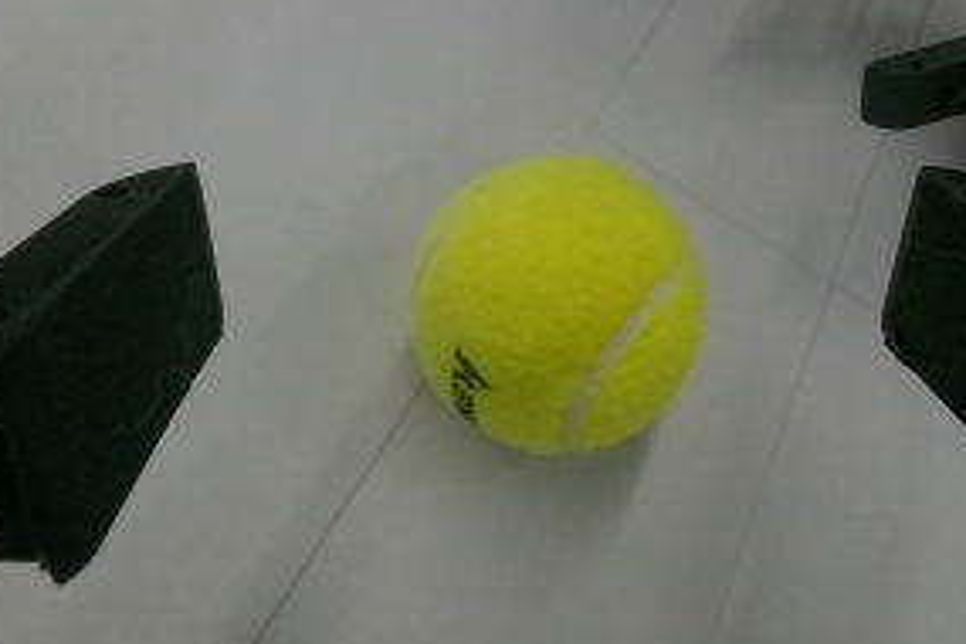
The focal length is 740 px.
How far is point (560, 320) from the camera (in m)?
0.14
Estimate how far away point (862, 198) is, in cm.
25.6
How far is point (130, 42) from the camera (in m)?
0.21
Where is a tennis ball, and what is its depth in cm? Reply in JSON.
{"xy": [557, 306], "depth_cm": 13.9}
